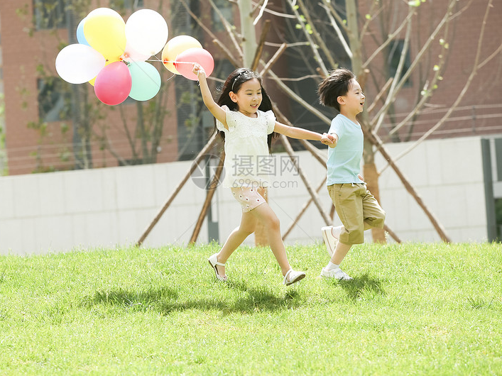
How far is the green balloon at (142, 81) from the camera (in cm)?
1055.5
